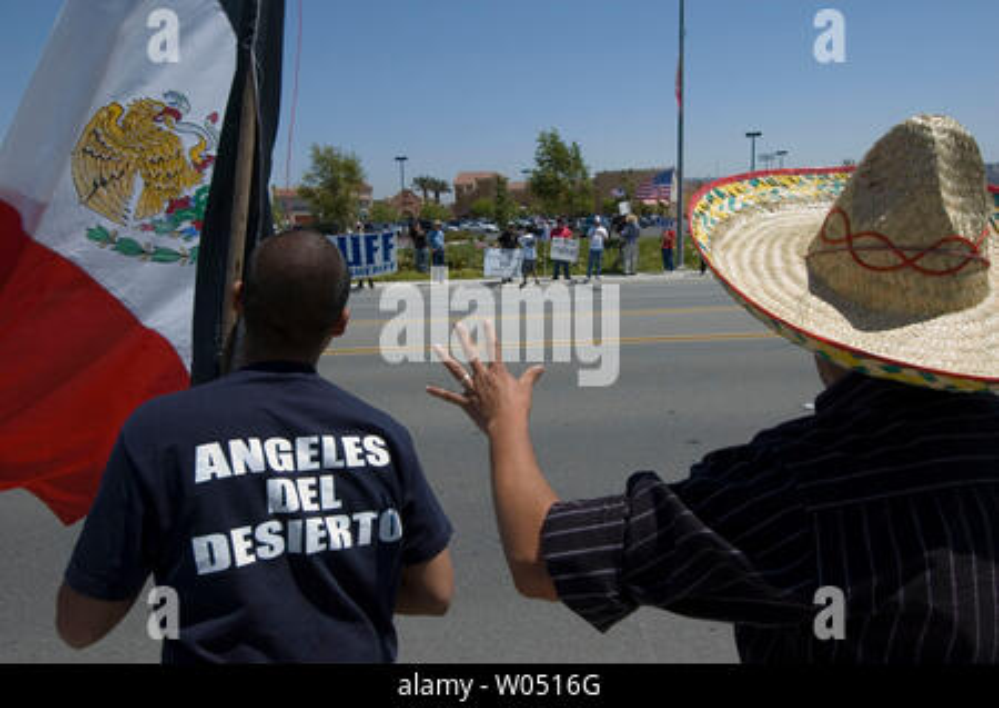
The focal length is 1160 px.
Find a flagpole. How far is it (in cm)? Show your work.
Position in the image: (240, 214)
Edges: (225, 371), (251, 67)
Span in the image = √((251 - 225)² + (371 - 67)²) = 305 px
True span ≈ 64.3 cm
Depth = focal length × true span / span in the image = 1160 × 64.3 / 305 = 244.6 cm
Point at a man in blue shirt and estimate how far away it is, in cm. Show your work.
Position in the image: (265, 498)
Edges: (212, 658), (336, 249)
Span in the image = √((336 - 212)² + (658 - 249)²) = 427 px
True span ≈ 71.2 cm
Depth = focal length × true span / span in the image = 1160 × 71.2 / 427 = 193.4 cm
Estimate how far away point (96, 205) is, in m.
2.67
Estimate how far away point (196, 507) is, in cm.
188.7
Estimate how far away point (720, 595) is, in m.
1.74
